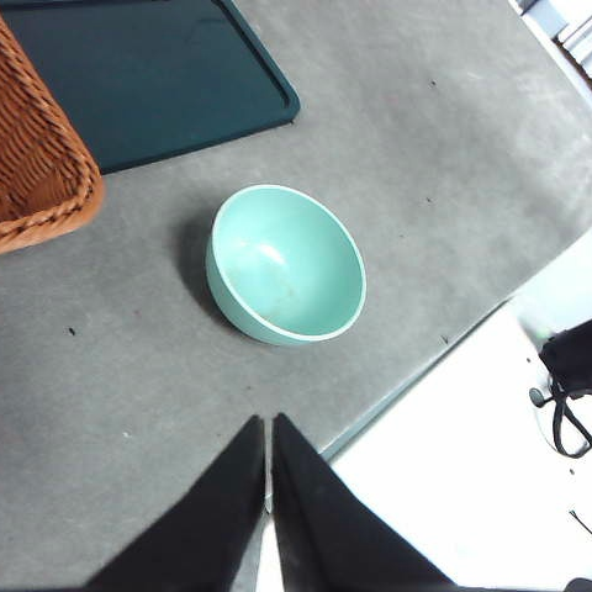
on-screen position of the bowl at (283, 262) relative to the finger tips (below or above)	above
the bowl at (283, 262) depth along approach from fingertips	31 centimeters
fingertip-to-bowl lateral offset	right 1 centimeter
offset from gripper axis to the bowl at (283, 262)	right 1 centimeter, down 5 centimeters
